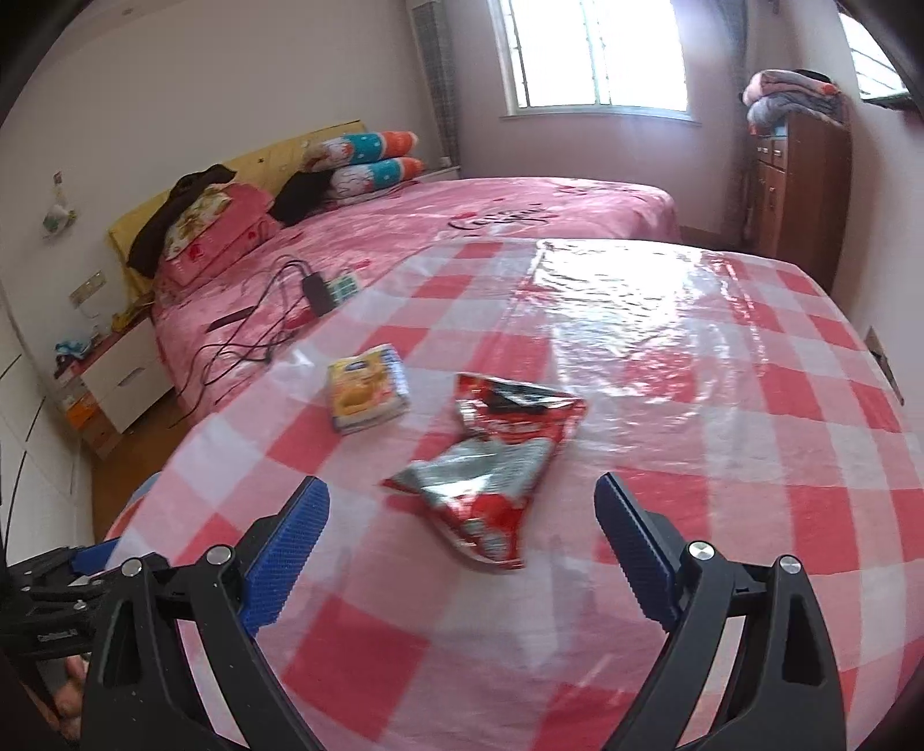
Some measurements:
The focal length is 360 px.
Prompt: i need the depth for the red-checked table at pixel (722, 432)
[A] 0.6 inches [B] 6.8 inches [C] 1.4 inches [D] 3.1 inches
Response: [B] 6.8 inches

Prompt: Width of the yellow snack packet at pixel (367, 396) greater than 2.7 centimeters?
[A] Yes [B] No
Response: [A] Yes

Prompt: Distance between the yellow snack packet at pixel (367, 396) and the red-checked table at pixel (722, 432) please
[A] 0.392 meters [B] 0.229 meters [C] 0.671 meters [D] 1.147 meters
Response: [B] 0.229 meters

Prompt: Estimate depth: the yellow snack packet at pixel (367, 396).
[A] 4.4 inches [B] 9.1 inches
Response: [B] 9.1 inches

